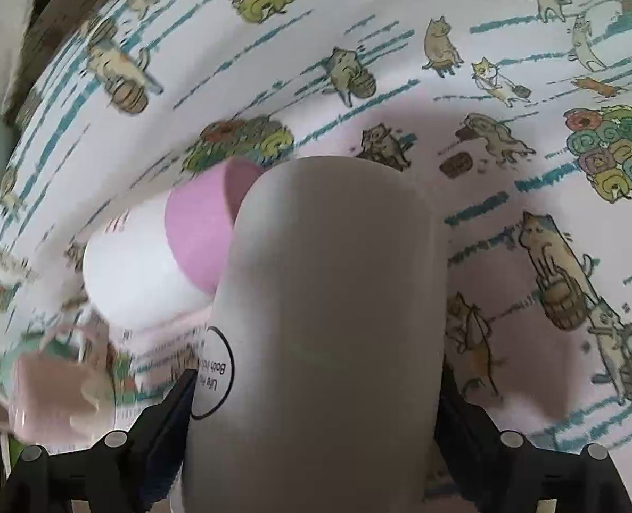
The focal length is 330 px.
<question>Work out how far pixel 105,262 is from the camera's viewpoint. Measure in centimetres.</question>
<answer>Looks like 15.1cm.</answer>
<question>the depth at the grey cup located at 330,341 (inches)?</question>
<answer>It's 2.9in away.</answer>
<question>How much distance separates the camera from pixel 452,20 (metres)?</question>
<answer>Somewhere near 0.153m.</answer>
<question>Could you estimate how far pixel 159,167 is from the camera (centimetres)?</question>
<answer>That's 18.1cm.</answer>
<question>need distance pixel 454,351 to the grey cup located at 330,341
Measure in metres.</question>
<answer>It comes to 0.073m.</answer>
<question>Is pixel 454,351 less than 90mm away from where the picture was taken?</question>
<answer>No.</answer>
